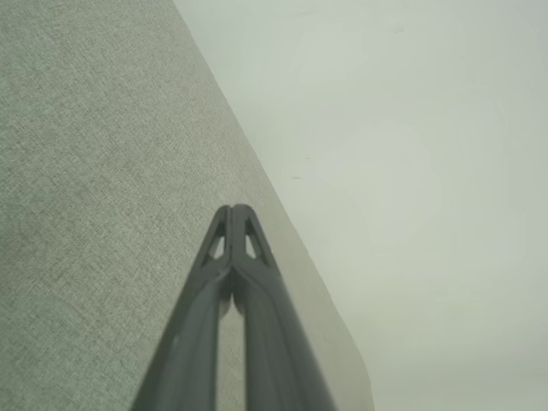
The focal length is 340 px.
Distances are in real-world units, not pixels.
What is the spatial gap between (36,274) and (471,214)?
761 mm

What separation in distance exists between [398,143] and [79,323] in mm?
605

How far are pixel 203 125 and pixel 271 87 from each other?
25.8cm

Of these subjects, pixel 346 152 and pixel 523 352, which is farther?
pixel 523 352

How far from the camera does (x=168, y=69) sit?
33.4cm

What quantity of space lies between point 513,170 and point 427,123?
0.20m

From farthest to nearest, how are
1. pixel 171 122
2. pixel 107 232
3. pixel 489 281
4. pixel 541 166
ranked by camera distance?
pixel 489 281, pixel 541 166, pixel 171 122, pixel 107 232

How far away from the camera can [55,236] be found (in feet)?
0.49

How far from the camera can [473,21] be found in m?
0.53

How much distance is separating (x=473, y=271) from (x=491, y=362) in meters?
0.35

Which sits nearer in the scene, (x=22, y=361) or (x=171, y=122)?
(x=22, y=361)

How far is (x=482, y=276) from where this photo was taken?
31.31 inches

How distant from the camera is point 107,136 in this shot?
20.4cm

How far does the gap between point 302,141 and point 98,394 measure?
1.794ft

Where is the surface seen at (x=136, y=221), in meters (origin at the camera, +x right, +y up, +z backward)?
(-0.088, -0.010, -0.204)

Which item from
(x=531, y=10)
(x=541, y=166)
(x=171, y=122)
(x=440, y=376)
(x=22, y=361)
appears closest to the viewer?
(x=22, y=361)

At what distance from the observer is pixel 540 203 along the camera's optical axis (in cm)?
68.4

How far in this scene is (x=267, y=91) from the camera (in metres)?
0.59

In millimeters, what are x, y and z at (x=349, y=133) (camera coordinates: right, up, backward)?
(134, 131, -626)

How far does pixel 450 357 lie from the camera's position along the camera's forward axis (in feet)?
3.13

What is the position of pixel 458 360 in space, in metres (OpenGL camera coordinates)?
(0.498, -0.422, -0.957)

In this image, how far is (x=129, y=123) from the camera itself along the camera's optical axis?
0.761 ft

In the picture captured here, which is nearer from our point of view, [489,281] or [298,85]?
[298,85]
